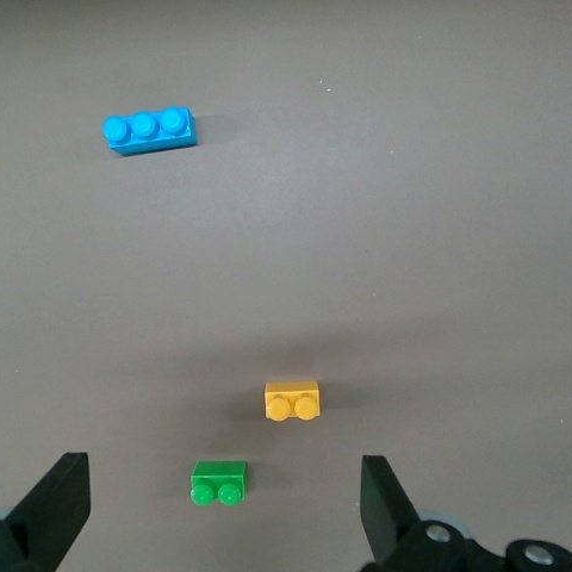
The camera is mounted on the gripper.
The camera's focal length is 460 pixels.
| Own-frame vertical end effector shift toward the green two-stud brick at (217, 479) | down |
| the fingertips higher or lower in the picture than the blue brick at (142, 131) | lower |
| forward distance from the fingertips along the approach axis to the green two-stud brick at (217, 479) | 36 centimetres |
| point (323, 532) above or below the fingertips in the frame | below |
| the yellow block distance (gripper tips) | 38 centimetres |
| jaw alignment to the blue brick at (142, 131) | left by 11 centimetres, then up by 20 centimetres |
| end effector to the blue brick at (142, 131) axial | 35 centimetres |
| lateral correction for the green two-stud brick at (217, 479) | left |
